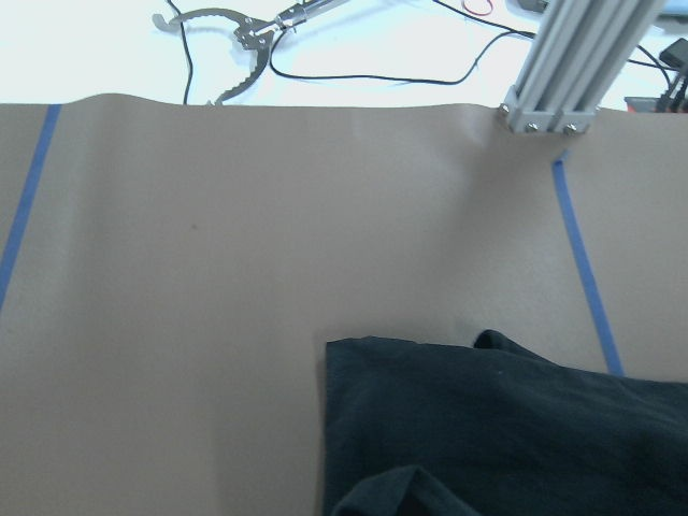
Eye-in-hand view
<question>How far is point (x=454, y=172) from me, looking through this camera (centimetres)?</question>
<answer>39.2 cm</answer>
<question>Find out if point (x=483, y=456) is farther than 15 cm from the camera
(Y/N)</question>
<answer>Y</answer>
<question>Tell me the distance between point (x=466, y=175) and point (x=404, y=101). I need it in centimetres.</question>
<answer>21.8 cm</answer>
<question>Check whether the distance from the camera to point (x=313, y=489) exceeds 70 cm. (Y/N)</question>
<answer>N</answer>
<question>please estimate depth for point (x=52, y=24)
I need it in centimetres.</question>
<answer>59.6 cm</answer>
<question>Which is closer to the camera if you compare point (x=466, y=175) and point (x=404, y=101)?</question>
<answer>Point (x=466, y=175)</answer>
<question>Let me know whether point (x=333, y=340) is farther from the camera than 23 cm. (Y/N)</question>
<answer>Y</answer>
